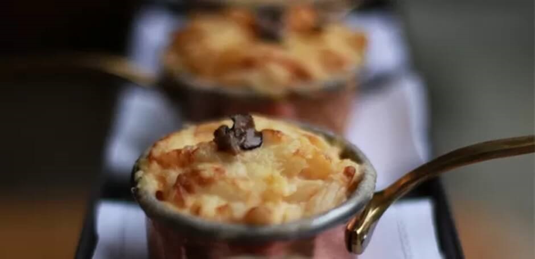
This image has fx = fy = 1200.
Input: What's the camera's distance to the baked macaroni and cheese near (247,171)? Measure in m. Use a full sentence.
Output: The estimated depth of the baked macaroni and cheese near (247,171) from the camera is 0.449m.
Input: Measure the straight-line distance from the baked macaroni and cheese near (247,171) to the black truffle slice near (238,135). Measure in m. Use a full sentence.
Output: The direct distance between the baked macaroni and cheese near (247,171) and the black truffle slice near (238,135) works out to 0.016m.
Input: Less than 0.32m from the camera: is that where the black truffle slice near (238,135) is?
Output: no
Input: How far does the spot at pixel (441,202) lie from the point of view of this shot? Measure in m. Use a full sentence.
Output: The spot at pixel (441,202) has a depth from the camera of 0.526m.
Input: At what distance from the camera does the spot at pixel (304,186) appear? Measure in m. Use a full sentence.
Output: Measured from the camera, the spot at pixel (304,186) is 0.446m away.
